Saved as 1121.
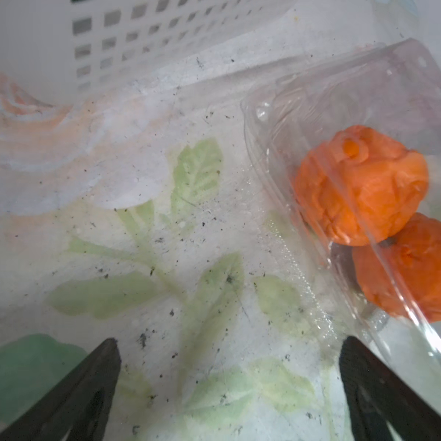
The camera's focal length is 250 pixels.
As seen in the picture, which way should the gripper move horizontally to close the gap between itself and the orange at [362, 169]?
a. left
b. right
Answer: b. right
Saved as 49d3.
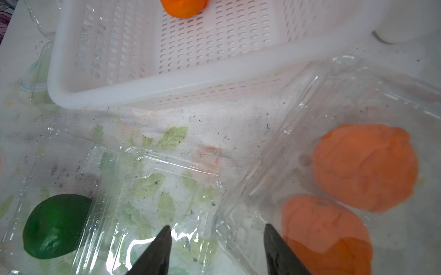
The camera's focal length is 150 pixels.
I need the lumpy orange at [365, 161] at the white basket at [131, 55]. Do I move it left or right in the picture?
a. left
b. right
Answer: a. left
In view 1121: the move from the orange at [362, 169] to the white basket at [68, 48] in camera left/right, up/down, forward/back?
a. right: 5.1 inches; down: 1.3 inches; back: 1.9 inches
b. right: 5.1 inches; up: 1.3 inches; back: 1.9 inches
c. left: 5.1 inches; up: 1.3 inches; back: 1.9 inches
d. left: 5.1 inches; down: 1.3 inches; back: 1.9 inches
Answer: c. left: 5.1 inches; up: 1.3 inches; back: 1.9 inches
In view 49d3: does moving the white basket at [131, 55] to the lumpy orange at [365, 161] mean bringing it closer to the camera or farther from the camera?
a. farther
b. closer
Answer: b. closer
